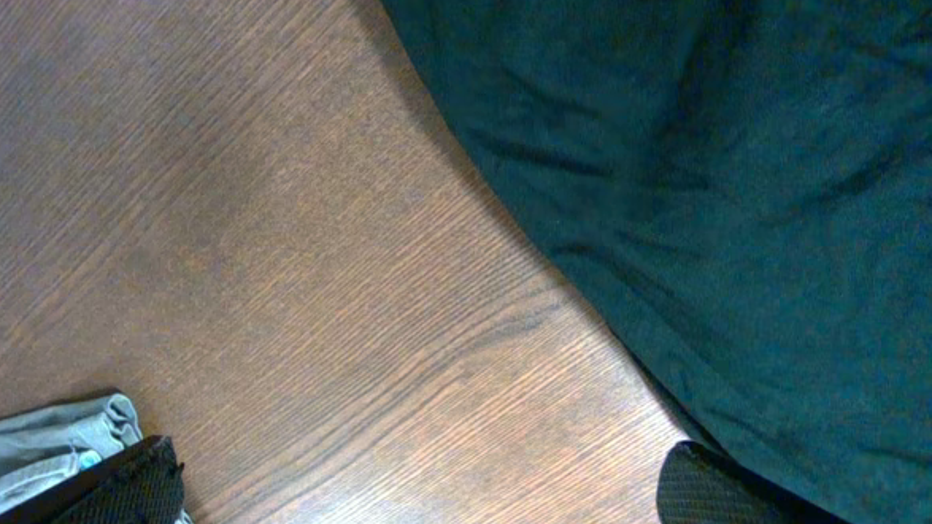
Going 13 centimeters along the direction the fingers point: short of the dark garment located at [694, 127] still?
yes
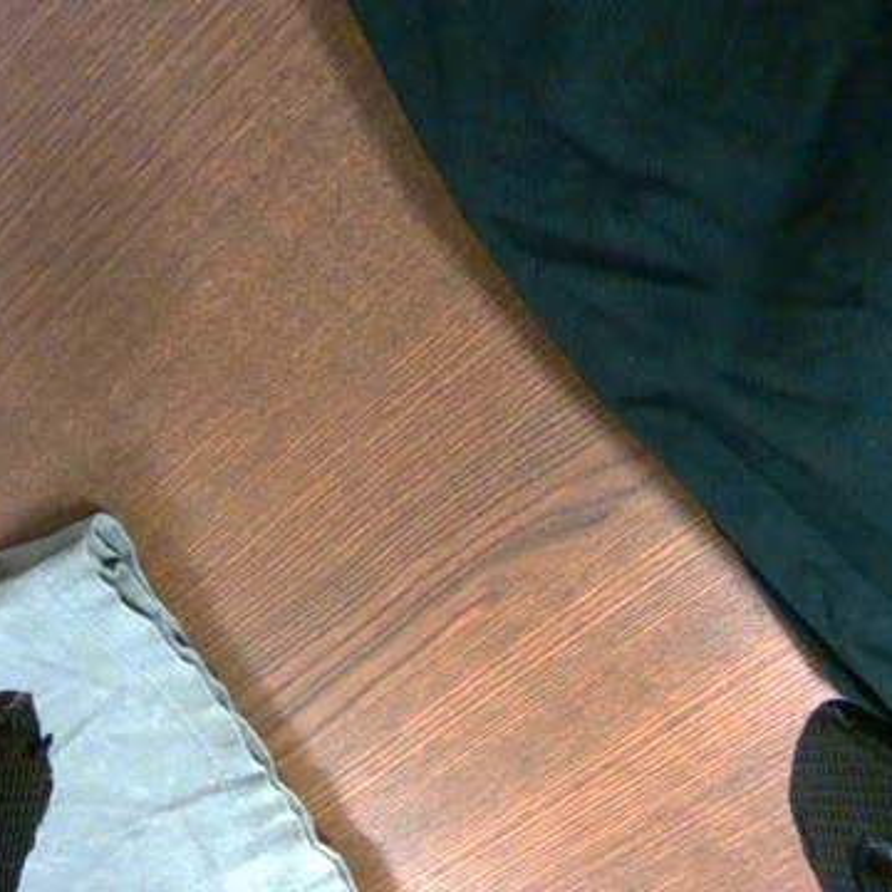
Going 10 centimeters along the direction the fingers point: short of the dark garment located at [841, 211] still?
yes
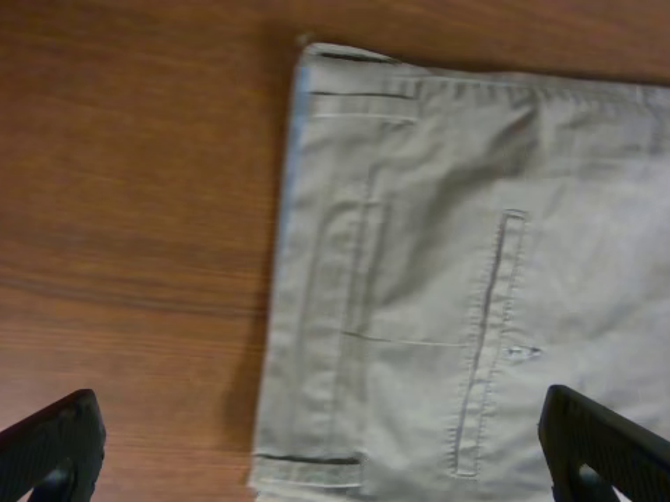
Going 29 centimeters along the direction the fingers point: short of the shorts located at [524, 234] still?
no
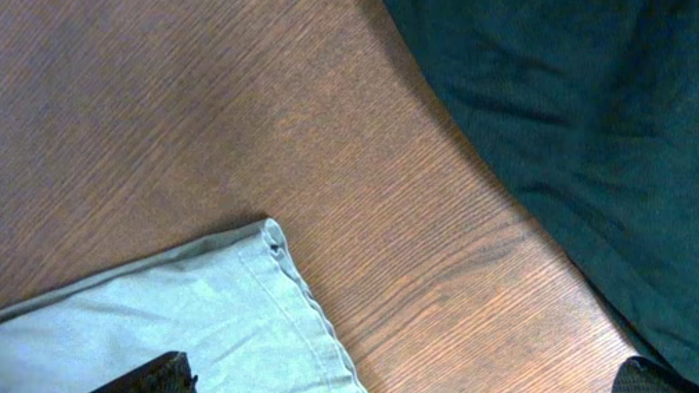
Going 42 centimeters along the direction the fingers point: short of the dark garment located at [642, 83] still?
no
